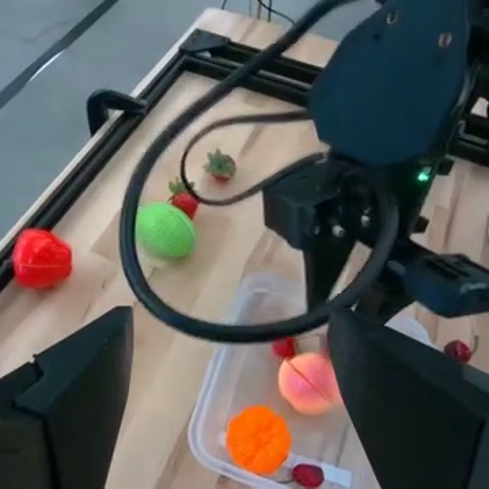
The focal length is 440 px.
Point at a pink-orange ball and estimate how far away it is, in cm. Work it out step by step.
Position in the image: (307, 379)
Edges: (297, 355), (317, 413)
Apparent span = √((317 - 297)² + (413 - 355)²) = 61 px
True span ≈ 5.0 cm
Distance from the camera = focal length · true span / apparent span = 440 · 5.0 / 61 = 36.1 cm
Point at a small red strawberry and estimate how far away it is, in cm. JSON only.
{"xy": [220, 167], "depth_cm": 53.8}
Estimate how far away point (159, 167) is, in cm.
56.1
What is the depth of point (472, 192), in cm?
55.0
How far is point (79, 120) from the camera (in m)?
1.845
